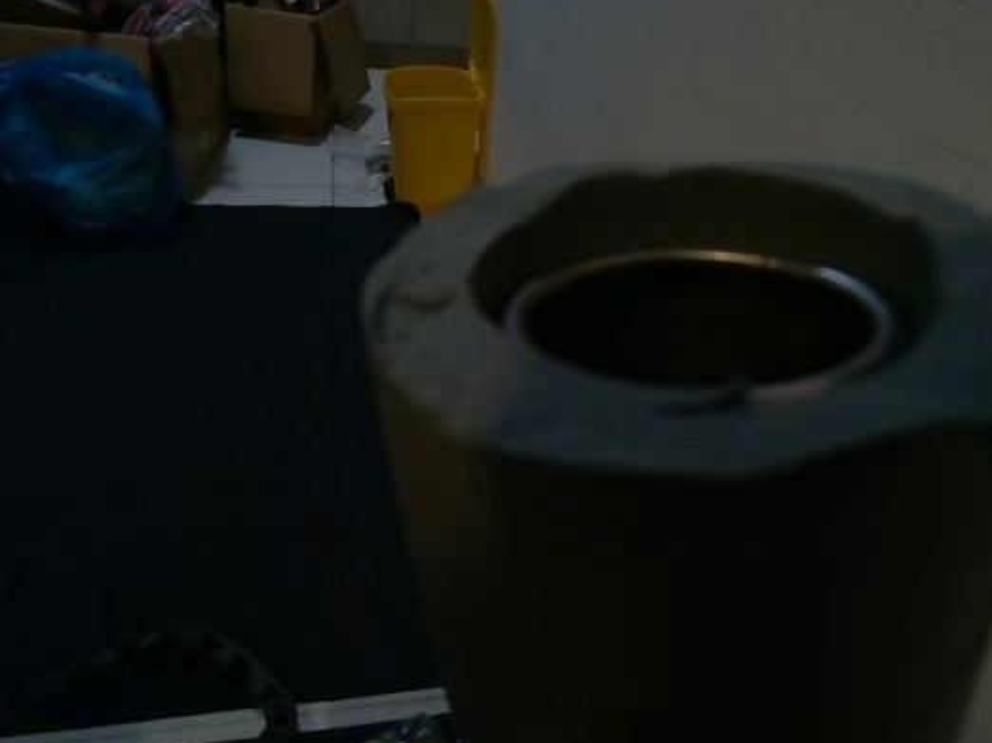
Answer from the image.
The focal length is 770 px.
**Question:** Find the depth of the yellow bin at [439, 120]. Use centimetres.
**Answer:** It's roughly 156.9 cm from the lens.

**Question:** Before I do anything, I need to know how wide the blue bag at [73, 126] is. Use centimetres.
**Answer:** Close to 30.2 cm.

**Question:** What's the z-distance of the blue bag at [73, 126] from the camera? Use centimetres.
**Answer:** The camera is 136.6 cm from the blue bag at [73, 126].

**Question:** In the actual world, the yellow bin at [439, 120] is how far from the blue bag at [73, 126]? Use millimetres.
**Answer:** About 659 mm.

